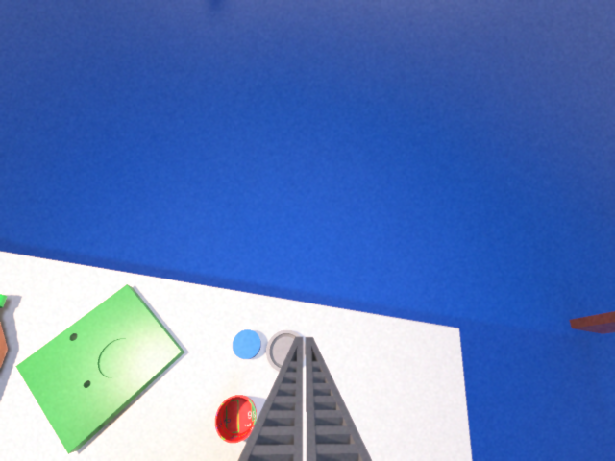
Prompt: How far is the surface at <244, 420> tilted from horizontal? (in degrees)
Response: 0

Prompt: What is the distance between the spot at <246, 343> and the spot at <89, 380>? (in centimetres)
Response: 17.6

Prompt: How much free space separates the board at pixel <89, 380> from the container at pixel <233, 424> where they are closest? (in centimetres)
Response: 7.9

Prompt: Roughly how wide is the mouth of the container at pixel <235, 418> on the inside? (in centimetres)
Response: 4.0

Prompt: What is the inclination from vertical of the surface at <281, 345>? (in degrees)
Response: 89

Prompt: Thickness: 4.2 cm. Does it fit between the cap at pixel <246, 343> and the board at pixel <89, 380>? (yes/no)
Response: Yes

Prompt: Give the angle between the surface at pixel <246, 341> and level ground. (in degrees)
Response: 0

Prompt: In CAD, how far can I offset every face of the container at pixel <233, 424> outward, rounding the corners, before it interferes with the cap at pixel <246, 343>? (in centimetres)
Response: 3.7

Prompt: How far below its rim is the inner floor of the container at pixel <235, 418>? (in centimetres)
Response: 3.1

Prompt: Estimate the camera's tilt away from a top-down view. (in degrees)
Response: 27

